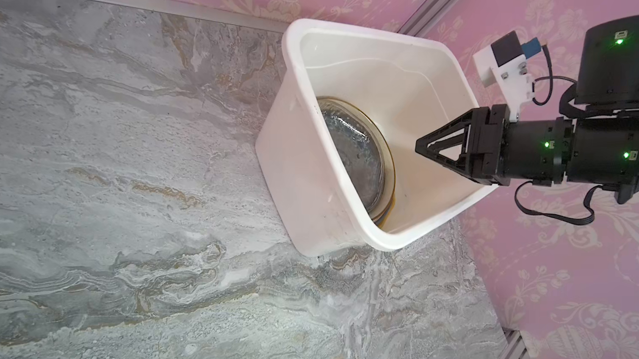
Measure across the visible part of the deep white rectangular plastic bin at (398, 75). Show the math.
True size: about 23.8 cm
Edges: (348, 25), (389, 250)
Size in pixels = sqrt((389 - 348)^2 + (250 - 25)^2) = 229 px
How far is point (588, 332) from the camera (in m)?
0.59
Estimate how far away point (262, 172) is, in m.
0.41
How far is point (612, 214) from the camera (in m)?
0.52
